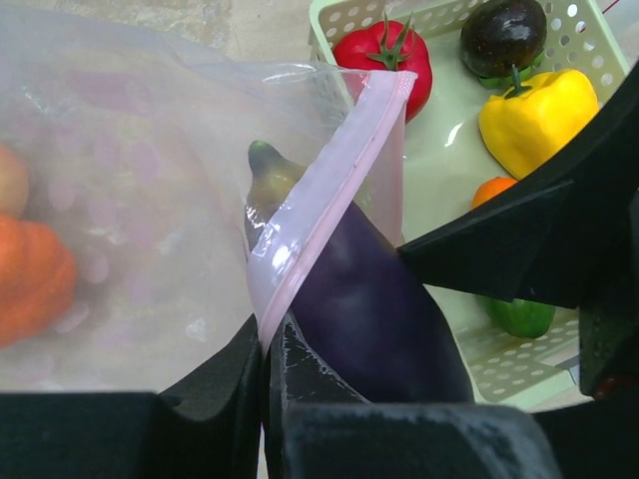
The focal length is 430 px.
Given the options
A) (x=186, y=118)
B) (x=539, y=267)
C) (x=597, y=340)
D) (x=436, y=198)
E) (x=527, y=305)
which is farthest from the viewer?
(x=436, y=198)

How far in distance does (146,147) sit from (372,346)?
0.26 m

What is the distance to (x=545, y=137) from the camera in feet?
1.05

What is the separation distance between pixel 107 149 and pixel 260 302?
268mm

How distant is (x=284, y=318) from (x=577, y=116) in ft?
0.99

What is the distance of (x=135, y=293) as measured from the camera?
312mm

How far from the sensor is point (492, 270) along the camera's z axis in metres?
0.17

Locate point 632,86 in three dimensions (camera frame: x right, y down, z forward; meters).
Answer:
(0.085, -0.042, 0.121)

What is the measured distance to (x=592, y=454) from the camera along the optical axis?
73 mm

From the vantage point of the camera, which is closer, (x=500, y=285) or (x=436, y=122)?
(x=500, y=285)

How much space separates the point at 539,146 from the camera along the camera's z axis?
0.33m

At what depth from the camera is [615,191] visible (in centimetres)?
13.7

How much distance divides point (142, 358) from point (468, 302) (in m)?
0.26

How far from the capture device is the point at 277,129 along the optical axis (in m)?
0.34

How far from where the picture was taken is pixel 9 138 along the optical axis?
12.29 inches

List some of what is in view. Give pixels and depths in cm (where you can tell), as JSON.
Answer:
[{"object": "yellow pepper", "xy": [540, 110], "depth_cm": 32.0}, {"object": "clear zip-top bag", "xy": [116, 131]}, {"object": "light green basket", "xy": [525, 364], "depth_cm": 29.7}, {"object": "red tomato", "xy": [385, 55], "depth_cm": 30.3}]

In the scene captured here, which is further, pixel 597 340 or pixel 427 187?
pixel 427 187

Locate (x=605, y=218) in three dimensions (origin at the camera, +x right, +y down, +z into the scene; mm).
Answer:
(93, -7, 144)
